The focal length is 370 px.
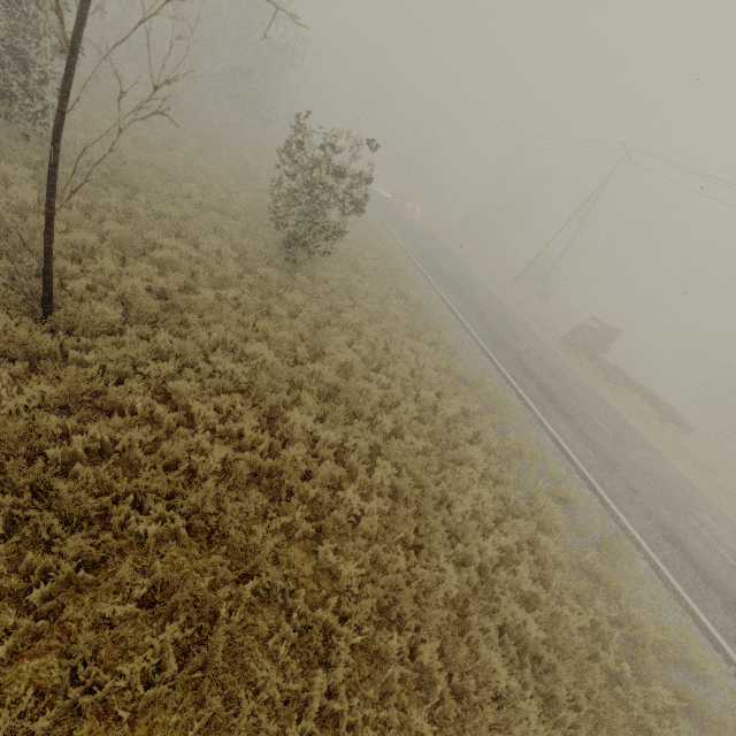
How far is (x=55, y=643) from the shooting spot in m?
3.78

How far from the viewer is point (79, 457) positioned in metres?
5.20

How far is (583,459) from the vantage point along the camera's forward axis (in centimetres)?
1168

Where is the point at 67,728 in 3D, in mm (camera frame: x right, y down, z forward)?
(-2776, 3327, 3396)

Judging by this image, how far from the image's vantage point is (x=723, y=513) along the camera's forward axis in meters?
13.4

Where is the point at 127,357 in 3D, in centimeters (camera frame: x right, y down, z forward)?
(-432, -20, 660)

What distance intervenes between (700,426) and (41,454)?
1167 inches

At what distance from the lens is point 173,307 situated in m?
8.34

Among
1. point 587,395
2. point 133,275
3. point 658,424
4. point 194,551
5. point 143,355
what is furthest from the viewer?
point 658,424

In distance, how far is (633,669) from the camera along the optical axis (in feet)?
21.4

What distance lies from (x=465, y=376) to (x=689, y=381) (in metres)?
34.7

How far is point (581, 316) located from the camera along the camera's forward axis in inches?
1341

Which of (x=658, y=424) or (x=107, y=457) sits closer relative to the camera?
(x=107, y=457)

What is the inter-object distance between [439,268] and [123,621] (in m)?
23.1

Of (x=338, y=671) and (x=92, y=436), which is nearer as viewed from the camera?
(x=338, y=671)

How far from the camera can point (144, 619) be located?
4.23 m

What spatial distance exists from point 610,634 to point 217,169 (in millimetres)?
22225

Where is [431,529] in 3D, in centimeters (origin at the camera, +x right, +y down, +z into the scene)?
(121, 306, 698)

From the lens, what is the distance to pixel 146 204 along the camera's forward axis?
12.5 m

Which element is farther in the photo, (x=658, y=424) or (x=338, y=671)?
(x=658, y=424)

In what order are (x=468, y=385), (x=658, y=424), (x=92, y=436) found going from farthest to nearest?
(x=658, y=424) → (x=468, y=385) → (x=92, y=436)
